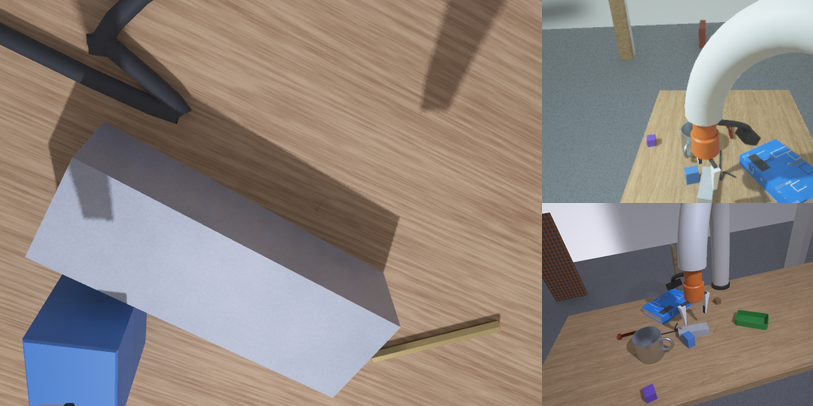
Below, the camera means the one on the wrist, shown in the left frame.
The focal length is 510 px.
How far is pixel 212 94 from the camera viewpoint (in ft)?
0.490

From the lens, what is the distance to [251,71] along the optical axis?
0.146m

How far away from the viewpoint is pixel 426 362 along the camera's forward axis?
0.650 feet

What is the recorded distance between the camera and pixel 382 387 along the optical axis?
204 millimetres

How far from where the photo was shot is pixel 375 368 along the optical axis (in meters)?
0.200

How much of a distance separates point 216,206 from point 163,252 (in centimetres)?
2.0

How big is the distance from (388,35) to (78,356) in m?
0.123

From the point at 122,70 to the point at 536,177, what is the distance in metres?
0.130

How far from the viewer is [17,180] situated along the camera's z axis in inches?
6.41

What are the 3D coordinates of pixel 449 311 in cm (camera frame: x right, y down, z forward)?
(6.4, 3.9, 18.6)

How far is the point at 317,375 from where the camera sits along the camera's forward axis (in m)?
0.163

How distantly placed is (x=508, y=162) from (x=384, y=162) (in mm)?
38

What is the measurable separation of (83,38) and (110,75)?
0.012 metres

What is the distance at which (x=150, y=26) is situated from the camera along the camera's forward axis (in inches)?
5.54

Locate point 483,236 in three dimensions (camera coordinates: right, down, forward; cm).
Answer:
(7.1, 1.1, 17.1)

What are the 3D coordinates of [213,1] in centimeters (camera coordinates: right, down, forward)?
(-1.5, -5.4, 13.8)

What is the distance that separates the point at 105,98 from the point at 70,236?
0.136ft

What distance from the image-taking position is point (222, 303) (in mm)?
150
